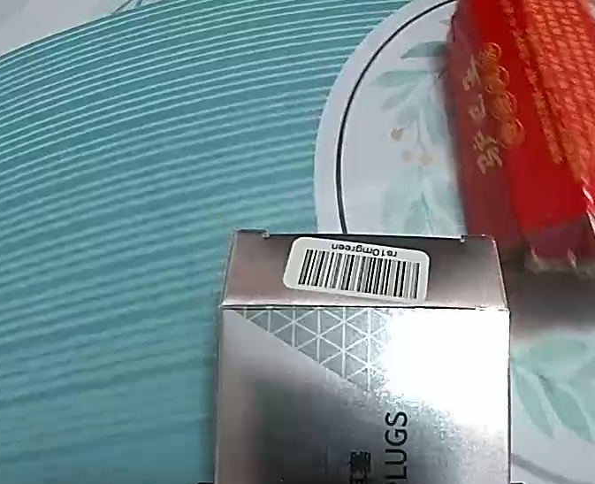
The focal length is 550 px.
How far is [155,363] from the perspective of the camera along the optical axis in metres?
0.122

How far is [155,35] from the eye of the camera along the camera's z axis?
0.161 m

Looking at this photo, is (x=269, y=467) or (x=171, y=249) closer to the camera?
(x=269, y=467)

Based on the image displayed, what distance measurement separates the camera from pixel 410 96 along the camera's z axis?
146mm

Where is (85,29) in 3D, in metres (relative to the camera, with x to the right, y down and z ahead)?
(-0.072, -0.075, 0.166)

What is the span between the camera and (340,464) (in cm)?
9.3

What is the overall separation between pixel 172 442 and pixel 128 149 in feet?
0.257

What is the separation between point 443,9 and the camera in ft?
0.529

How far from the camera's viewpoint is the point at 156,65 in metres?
0.156

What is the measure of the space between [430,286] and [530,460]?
0.048m

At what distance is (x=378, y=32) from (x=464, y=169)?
0.175 feet

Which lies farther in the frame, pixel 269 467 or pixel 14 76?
pixel 14 76

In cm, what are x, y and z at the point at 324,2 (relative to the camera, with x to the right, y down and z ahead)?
(0.7, -7.8, 16.3)

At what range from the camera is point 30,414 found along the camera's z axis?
0.119 metres

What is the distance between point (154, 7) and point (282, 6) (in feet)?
0.139

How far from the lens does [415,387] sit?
97 millimetres

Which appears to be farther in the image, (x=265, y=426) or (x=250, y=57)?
(x=250, y=57)
